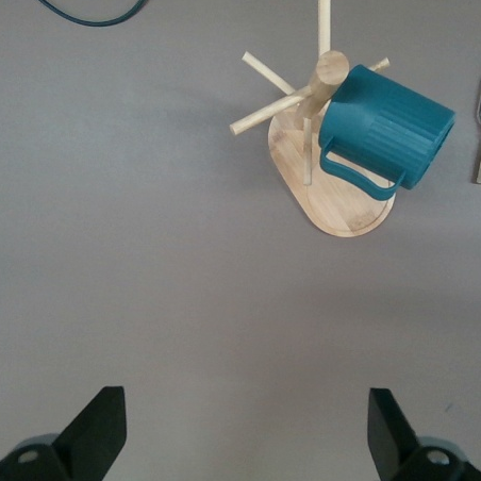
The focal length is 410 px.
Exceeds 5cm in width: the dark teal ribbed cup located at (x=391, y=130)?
yes
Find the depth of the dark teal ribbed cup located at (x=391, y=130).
Depth: 13.3in.
